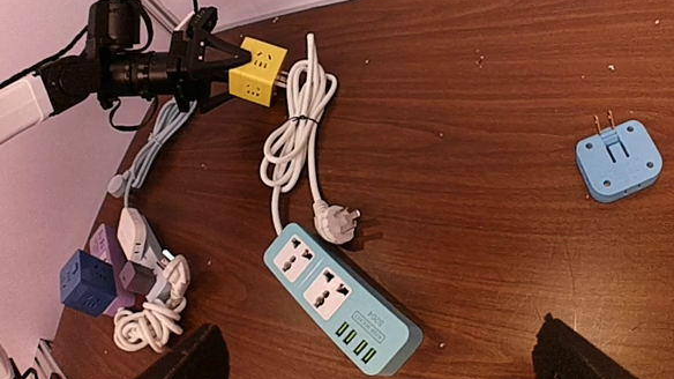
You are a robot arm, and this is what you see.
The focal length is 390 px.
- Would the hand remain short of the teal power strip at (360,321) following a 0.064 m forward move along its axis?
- yes
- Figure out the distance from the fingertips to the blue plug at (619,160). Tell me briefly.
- Looks like 0.260 m.
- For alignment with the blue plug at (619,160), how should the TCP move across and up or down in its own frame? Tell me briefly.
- Shift 0.189 m to the right and 0.033 m down.
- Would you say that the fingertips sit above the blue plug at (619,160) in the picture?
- No.
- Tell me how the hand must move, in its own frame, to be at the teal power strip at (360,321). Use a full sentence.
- Move 0.013 m to the left, 0.149 m down and 0.135 m forward.
